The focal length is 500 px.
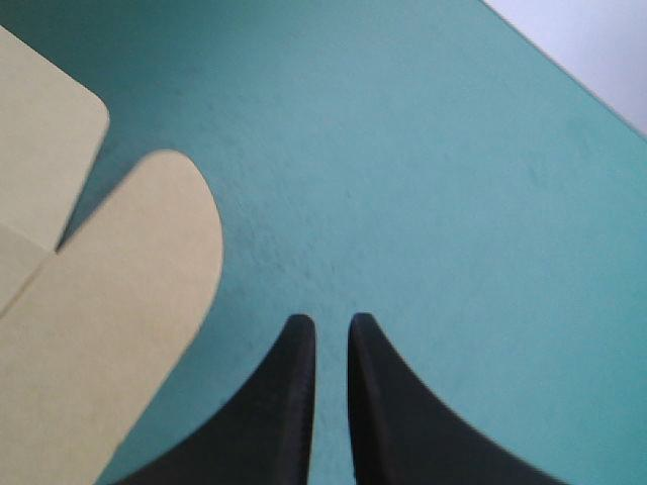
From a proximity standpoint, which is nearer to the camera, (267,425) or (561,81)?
(267,425)

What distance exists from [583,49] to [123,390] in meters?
0.46

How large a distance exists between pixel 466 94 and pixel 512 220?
0.11 m

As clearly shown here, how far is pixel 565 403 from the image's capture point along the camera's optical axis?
39.8 cm

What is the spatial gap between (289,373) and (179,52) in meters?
0.32

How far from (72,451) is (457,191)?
31.9cm

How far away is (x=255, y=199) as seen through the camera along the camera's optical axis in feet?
1.16

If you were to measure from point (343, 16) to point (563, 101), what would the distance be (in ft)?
0.68

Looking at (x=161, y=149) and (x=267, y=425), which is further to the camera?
(x=161, y=149)

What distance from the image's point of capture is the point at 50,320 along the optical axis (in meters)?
0.31

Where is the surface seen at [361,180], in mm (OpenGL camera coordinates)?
(30, 29, -378)

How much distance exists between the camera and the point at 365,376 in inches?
3.51

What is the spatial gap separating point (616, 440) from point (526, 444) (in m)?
0.09

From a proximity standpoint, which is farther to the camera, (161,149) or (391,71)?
(391,71)

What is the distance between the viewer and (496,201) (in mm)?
407

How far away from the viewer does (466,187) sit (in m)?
0.40

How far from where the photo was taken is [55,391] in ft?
0.99

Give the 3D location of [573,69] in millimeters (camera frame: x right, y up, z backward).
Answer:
(223, 133, -447)

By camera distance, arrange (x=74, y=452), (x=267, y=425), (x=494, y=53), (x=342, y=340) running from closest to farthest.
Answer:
(x=267, y=425) < (x=74, y=452) < (x=342, y=340) < (x=494, y=53)

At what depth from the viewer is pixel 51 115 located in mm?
325

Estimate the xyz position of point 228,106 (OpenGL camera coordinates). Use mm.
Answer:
(-67, 81, -358)

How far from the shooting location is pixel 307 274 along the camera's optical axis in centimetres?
35.7

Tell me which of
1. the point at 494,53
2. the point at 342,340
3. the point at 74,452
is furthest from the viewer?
the point at 494,53
